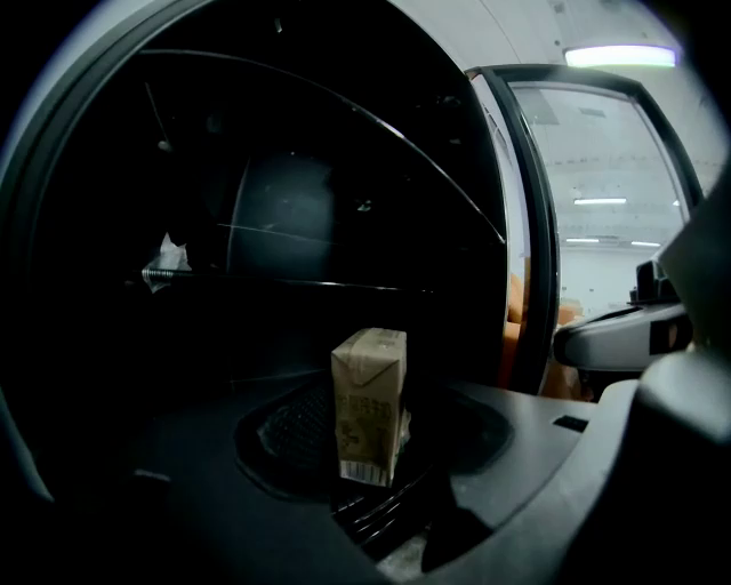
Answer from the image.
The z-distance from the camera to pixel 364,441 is 77 millimeters.
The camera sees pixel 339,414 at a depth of 81 millimeters.
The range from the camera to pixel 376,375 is 83 millimeters.
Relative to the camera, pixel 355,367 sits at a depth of 85 millimeters.
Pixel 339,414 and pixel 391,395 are 30 millimeters apart.
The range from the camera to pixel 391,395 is 80 millimeters.
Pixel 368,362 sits 85 millimeters from the camera.
